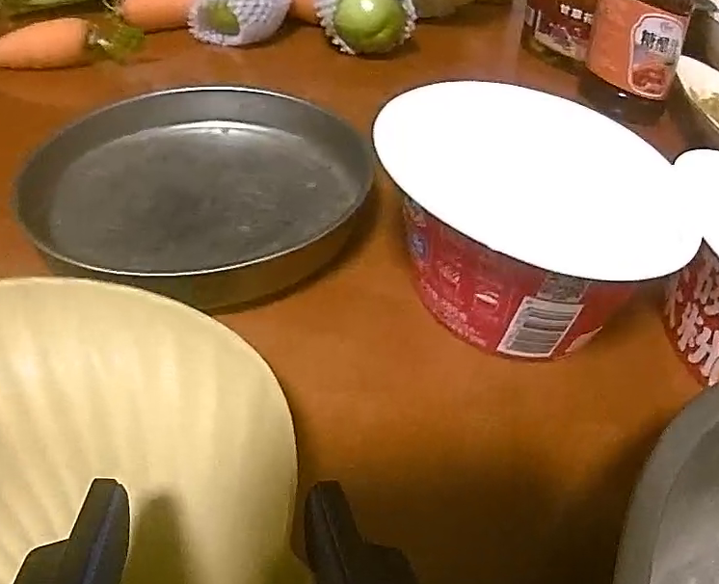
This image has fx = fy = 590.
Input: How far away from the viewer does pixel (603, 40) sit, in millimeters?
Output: 324
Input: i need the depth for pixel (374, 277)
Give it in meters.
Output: 0.210
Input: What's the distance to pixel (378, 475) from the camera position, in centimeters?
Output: 15.4
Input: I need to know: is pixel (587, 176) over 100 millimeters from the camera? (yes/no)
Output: Yes
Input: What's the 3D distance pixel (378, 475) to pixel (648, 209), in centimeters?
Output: 12.1
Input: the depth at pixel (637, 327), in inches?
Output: 8.2
